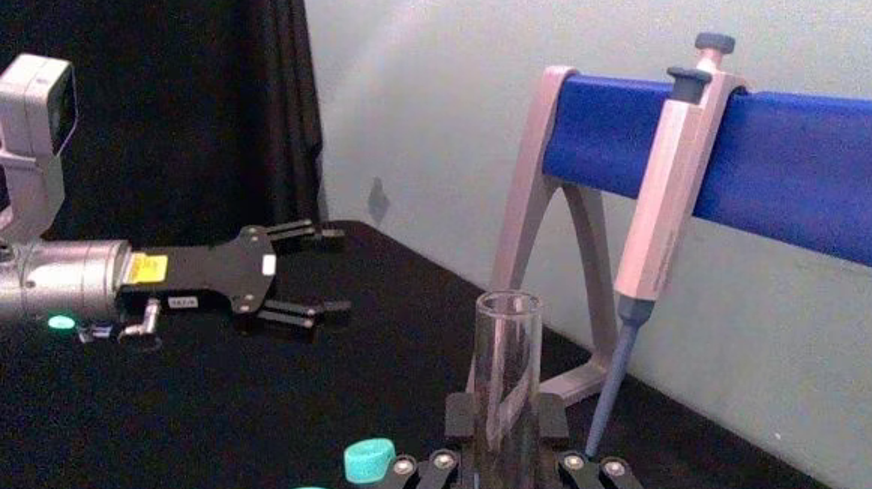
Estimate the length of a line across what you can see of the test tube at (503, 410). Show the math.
Physical size ≈ 1.5 cm
Edge pixels: (475, 410), (536, 410)
Apparent size = 536 − 475 = 61 px
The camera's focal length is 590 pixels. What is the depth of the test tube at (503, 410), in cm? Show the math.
Depth = focal length × physical size ÷ apparent size = 590 × 1.5 ÷ 61 = 14.5 cm
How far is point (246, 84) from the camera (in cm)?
95.7
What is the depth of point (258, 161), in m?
0.997
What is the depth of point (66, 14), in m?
0.792
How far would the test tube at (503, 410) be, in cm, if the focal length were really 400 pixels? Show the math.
Depth = focal length × physical size ÷ apparent size = 400 × 1.5 ÷ 61 = 9.8 cm
